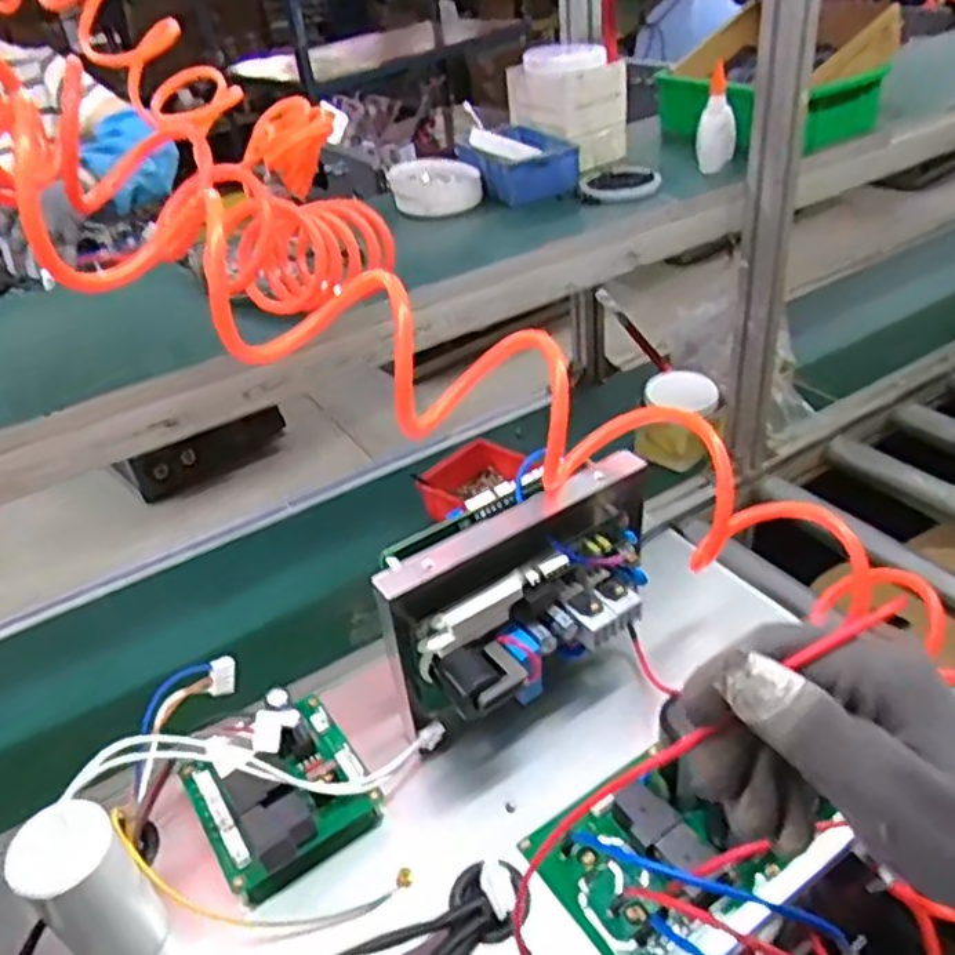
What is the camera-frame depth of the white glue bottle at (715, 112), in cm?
99.7
